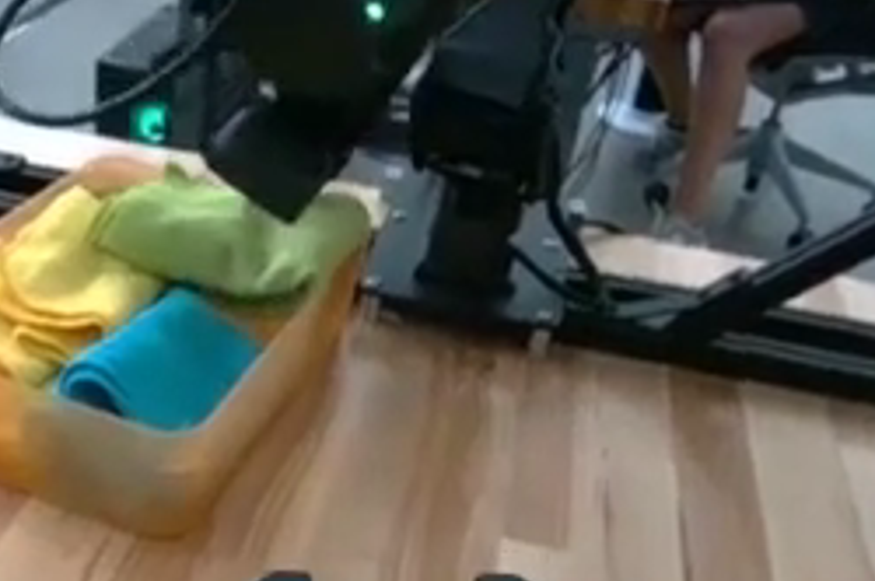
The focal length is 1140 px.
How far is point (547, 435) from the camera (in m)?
0.641
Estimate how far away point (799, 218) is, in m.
2.757
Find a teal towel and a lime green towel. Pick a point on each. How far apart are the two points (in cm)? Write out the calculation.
Teal towel: at (162, 369), depth: about 54.0 cm
Lime green towel: at (183, 229), depth: about 62.2 cm
Difference in the image plane: about 8.1 cm
Depth difference = 62.2 - 54.0 = 8.2 cm
Total distance = sqrt(difference in the image plane^2 + depth difference^2) = sqrt(8.1^2 + 8.2^2) = 11.5 cm
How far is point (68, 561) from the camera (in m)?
0.517
